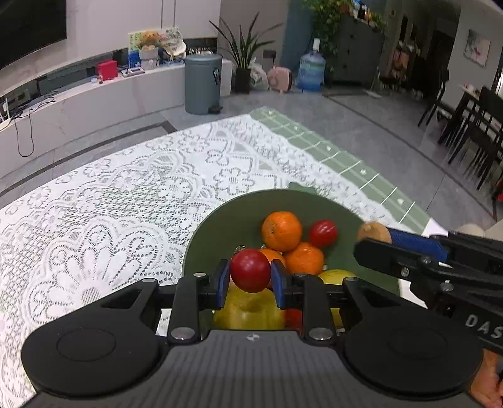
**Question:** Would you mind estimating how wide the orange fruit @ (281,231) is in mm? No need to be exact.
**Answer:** 42 millimeters.

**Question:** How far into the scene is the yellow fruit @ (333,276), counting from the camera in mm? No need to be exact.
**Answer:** 210 millimeters.

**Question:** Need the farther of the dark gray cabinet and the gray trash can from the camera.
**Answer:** The dark gray cabinet.

